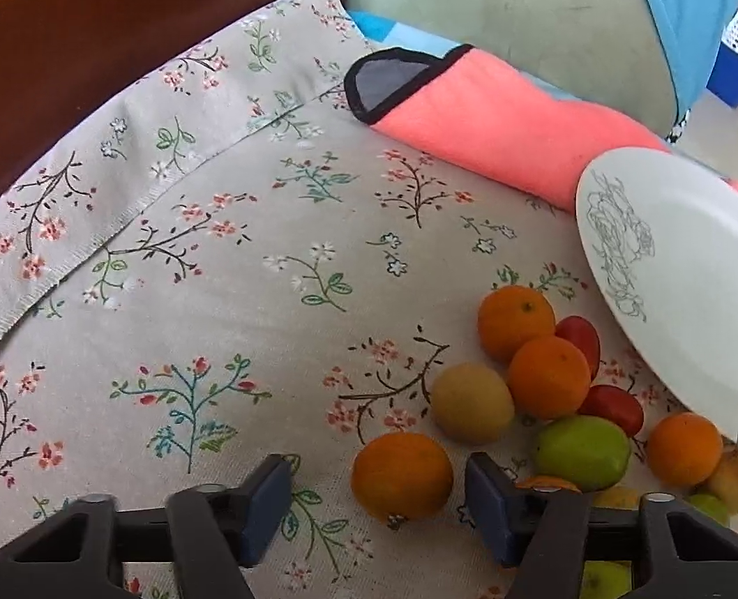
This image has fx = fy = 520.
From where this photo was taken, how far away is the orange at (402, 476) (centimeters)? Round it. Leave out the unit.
14
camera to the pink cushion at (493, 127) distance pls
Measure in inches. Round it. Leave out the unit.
11
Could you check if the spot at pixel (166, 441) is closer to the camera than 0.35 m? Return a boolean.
true
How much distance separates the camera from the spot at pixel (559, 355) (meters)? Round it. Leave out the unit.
0.17
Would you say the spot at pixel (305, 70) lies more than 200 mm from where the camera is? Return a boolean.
true
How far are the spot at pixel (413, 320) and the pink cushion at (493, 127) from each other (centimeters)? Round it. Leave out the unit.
13
